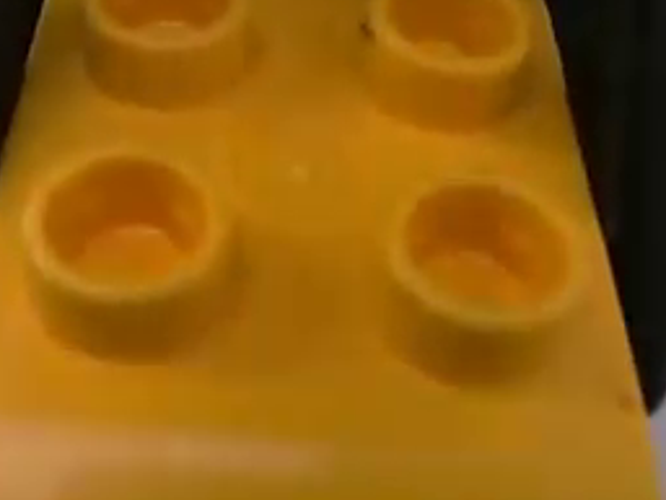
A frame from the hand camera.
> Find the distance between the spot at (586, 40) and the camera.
about 6.1 centimetres
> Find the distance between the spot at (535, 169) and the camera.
about 6.1 centimetres
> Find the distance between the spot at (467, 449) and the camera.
about 5.0 centimetres
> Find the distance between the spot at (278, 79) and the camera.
about 6.5 centimetres
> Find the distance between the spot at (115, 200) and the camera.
about 5.6 centimetres
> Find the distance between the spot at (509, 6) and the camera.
about 6.4 centimetres
